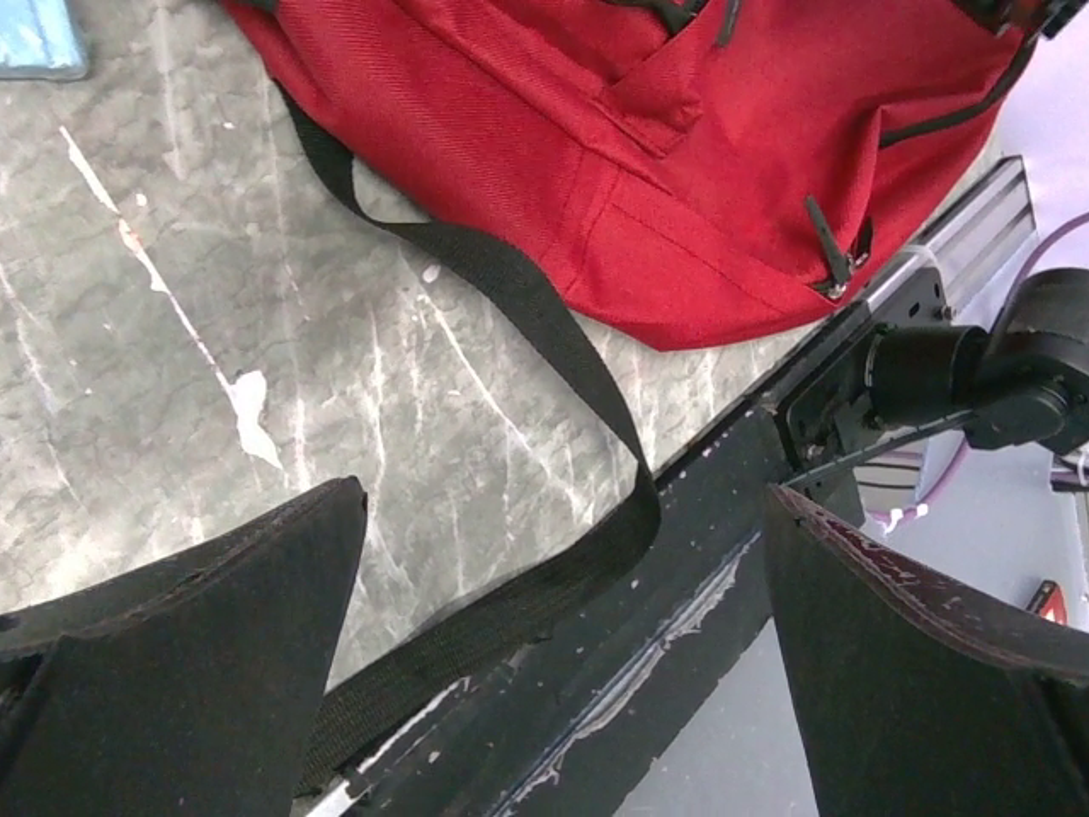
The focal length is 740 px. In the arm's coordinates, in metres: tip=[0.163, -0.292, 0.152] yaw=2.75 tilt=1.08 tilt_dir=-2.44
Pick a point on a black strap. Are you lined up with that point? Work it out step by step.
Black strap: pixel (552, 359)
Spot straight below the gripper: (312, 464)
Error right in the image ≈ 0.067 m
Error up in the image ≈ 0.037 m
Image right, in the arm's axes = (cos(yaw), sin(yaw)) = (cos(2.75), sin(2.75)) = (-0.924, 0.382)
Image up, in the arm's axes = (-sin(yaw), cos(yaw)) = (-0.382, -0.924)
Move = error right × image right + error up × image up = 0.067 × (-0.924, 0.382) + 0.037 × (-0.382, -0.924) = (-0.076, -0.009) m
Target = tip + move = (0.163, -0.292) + (-0.076, -0.009) = (0.087, -0.301) m
Length of the move = √((-0.076)² + (-0.009)²) = 0.077 m
Lined up (within 0.02 m)? 0.077 ≥ 0.02, so no
